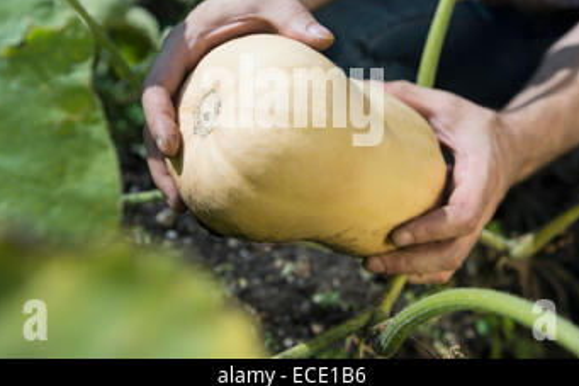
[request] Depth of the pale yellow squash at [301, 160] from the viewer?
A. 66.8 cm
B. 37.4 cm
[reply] A.
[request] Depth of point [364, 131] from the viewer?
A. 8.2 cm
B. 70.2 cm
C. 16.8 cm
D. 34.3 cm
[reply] B.
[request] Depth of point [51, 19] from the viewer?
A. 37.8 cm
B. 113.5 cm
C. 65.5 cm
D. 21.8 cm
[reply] C.
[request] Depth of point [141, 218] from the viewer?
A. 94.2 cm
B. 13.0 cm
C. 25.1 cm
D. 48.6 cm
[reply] A.
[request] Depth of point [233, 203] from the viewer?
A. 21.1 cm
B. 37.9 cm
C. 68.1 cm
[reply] C.
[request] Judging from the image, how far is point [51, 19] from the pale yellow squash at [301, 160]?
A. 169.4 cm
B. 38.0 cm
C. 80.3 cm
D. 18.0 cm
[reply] D.
